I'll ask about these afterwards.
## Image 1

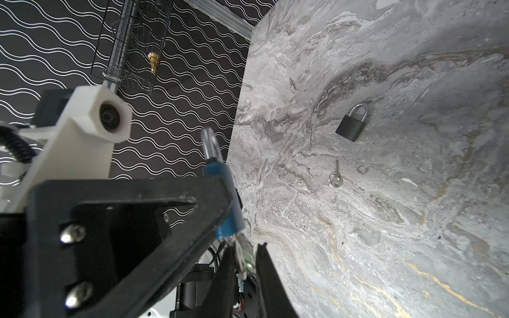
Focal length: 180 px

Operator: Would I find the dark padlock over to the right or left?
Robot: right
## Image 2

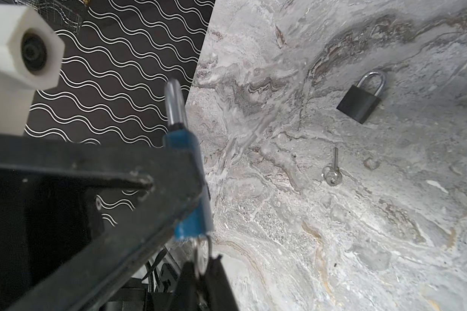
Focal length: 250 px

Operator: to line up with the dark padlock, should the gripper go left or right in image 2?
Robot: right
